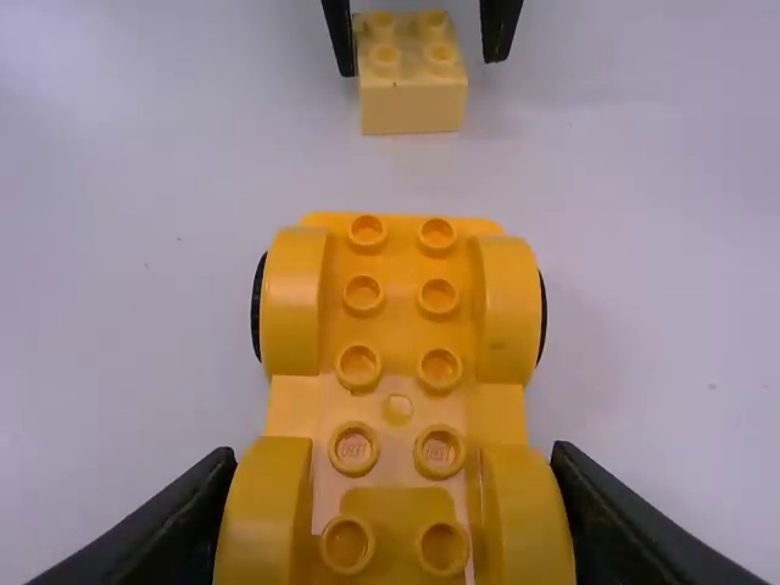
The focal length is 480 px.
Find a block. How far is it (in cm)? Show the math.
Location: (412, 78)
Edges: (359, 74), (465, 67)
Size in pixels = sqrt((465 - 359)^2 + (74 - 67)^2) = 106 px
Physical size ≈ 3.2 cm
Distance = focal length * physical size / size in pixels = 480 * 3.2 / 106 = 14.5 cm
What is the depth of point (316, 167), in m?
0.147
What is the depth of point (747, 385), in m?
0.121
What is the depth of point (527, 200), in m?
0.145
